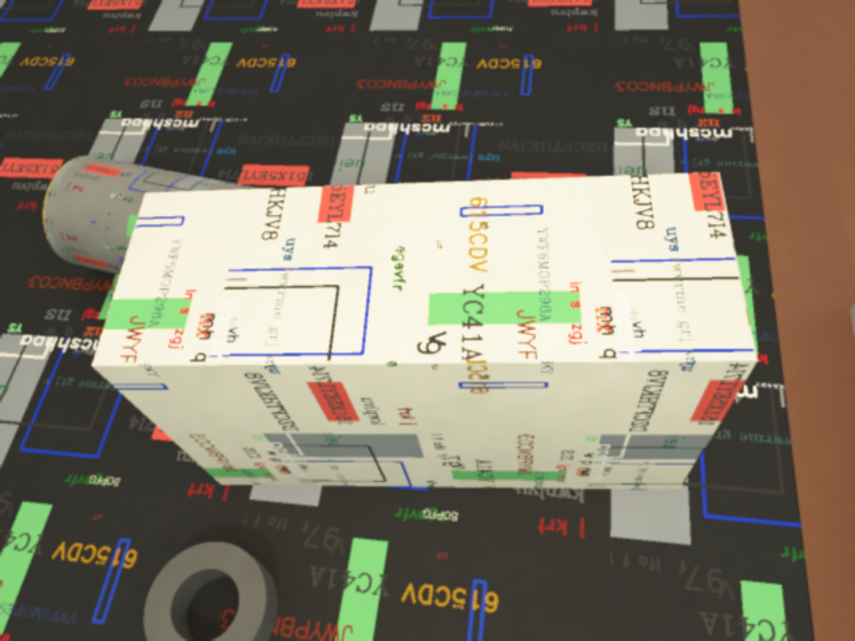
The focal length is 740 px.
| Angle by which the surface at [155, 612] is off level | 0° |
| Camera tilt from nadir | 31° |
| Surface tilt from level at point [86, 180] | 1° |
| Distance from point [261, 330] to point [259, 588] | 13.8 centimeters |
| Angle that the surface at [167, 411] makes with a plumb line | 0° |
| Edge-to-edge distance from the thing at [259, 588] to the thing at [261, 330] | 3.4 centimeters |
